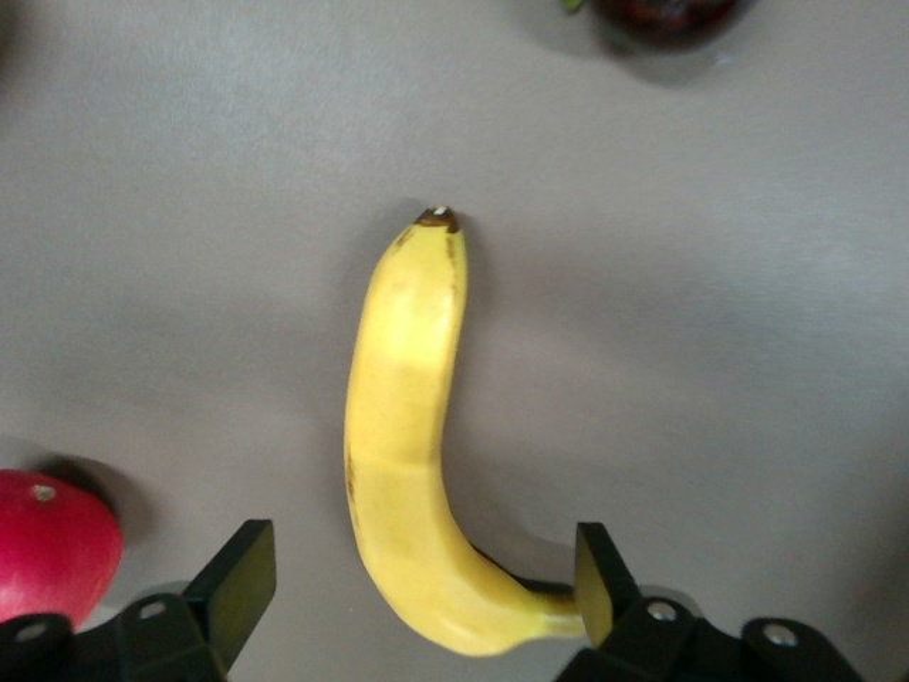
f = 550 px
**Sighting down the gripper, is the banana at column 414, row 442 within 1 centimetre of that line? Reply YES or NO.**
NO.

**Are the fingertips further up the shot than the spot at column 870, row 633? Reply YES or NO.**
YES.

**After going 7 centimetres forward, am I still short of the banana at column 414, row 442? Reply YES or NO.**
NO.

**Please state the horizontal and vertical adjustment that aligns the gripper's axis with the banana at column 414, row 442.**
Left 0.6 centimetres / up 2.5 centimetres.

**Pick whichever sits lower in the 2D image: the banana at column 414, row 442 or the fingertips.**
The fingertips.

